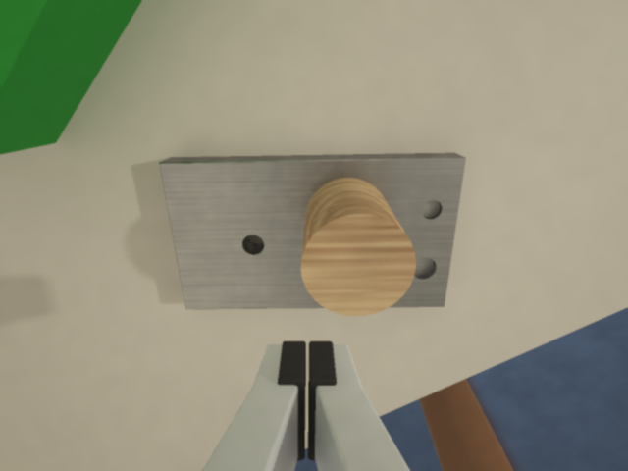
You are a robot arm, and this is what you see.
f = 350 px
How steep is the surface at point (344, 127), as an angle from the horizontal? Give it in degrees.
0
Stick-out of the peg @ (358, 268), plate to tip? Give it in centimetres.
5.9
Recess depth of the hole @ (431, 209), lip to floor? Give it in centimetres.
0.4
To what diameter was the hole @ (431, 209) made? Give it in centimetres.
1.1
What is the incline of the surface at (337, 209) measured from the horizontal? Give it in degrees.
90
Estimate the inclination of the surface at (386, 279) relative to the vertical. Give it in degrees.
90
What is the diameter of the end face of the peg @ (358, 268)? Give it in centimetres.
4.6
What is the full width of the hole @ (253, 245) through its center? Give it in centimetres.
1.3
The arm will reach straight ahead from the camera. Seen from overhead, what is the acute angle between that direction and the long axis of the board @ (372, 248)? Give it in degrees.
88
